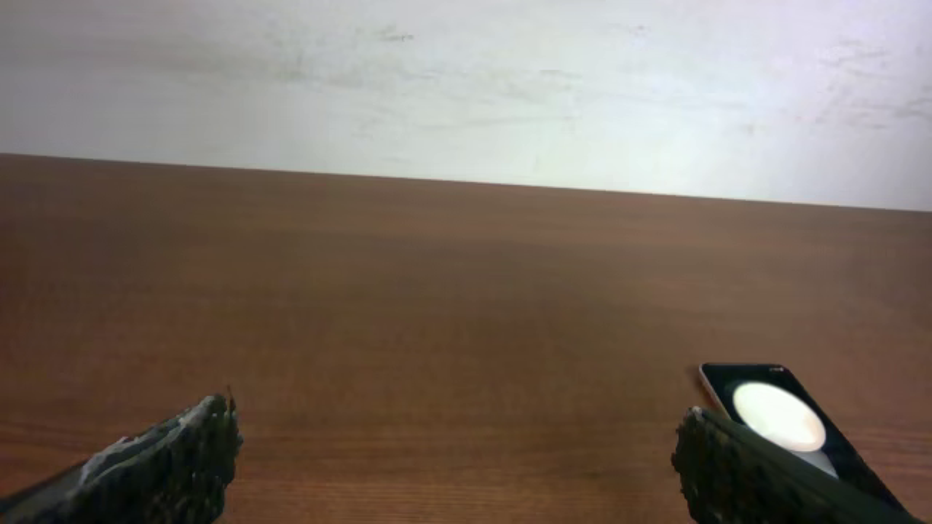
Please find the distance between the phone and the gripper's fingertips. 32.4 centimeters
